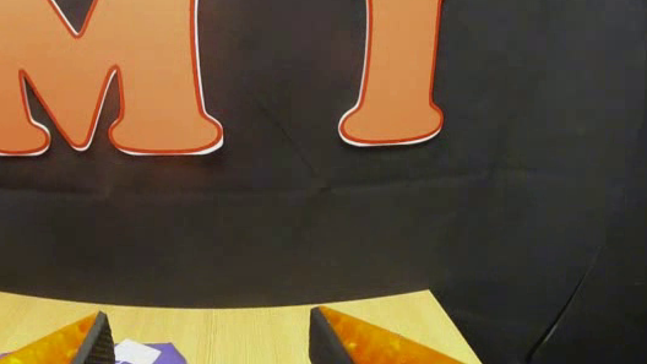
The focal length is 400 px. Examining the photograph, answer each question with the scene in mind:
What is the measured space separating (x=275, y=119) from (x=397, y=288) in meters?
0.461

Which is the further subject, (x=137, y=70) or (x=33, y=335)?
(x=33, y=335)

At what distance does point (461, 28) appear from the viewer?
0.479 metres

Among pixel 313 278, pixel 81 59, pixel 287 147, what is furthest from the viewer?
pixel 313 278

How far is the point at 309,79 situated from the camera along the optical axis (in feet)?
1.529

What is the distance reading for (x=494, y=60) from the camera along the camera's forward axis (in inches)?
20.29

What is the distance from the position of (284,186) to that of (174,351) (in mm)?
352

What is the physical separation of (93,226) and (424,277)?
1.974 ft

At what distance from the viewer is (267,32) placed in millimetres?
423

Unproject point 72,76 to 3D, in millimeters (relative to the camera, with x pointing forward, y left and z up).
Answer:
(384, 294, 144)

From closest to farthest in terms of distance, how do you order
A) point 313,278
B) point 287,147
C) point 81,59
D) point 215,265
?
point 81,59 → point 287,147 → point 215,265 → point 313,278

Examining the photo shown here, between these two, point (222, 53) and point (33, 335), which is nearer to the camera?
point (222, 53)

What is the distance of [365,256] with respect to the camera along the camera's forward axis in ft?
2.185

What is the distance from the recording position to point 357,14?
0.437 meters

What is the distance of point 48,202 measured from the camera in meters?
0.480

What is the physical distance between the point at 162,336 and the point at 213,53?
0.534 metres

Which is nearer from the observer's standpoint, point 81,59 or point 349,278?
point 81,59

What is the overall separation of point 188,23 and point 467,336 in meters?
0.921

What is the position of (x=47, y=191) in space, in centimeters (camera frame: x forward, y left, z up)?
(46.8, 39.5, -2.4)

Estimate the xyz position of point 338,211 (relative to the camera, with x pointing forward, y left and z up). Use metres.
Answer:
(0.592, -0.025, -0.050)

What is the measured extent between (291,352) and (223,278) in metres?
0.187

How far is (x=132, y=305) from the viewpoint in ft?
2.149

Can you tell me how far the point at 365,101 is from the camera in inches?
19.62
